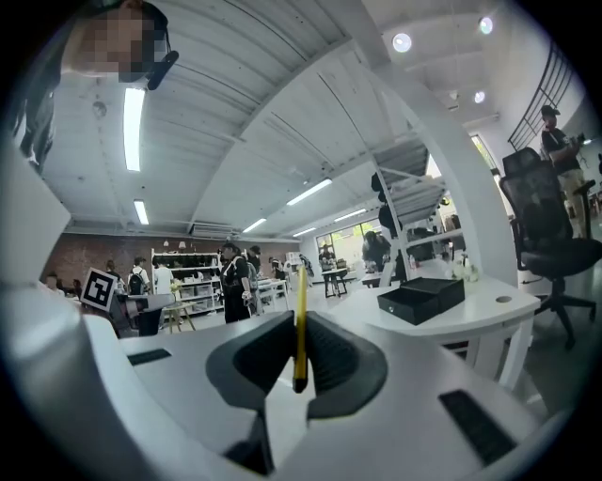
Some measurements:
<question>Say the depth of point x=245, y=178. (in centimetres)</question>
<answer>272.3 cm</answer>
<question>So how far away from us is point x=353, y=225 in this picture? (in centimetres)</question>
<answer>504.0 cm</answer>
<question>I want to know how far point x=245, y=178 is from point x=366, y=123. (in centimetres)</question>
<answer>252.5 cm</answer>
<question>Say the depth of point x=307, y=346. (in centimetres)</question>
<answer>9.3 cm</answer>
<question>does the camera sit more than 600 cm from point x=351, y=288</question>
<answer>Nope</answer>
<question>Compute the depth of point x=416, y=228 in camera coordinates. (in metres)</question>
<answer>1.864 m</answer>
